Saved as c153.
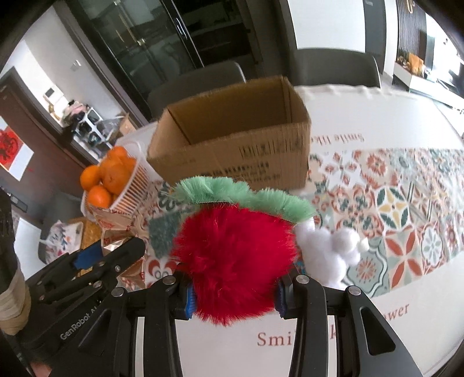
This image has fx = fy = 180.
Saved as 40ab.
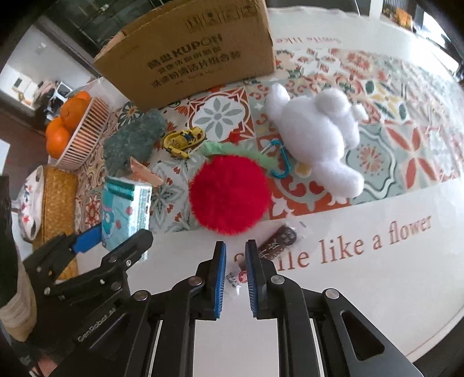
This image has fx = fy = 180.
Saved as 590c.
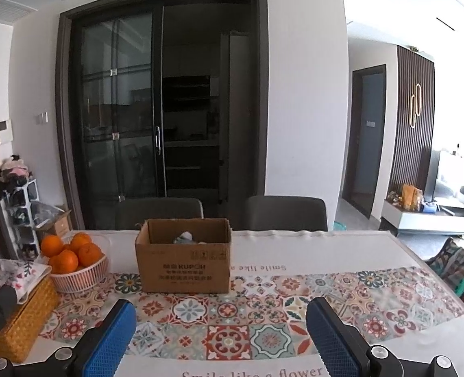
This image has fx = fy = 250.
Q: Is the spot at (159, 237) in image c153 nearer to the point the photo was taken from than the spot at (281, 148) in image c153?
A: no
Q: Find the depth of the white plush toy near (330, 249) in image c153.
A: 20 cm
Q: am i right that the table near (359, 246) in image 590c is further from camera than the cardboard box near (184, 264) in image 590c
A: yes
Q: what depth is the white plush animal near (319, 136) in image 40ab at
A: 14 cm
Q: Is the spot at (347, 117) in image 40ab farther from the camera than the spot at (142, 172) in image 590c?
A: no
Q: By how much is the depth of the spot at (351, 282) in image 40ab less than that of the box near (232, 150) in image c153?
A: 7 cm
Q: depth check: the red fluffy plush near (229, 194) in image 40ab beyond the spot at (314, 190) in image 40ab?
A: no
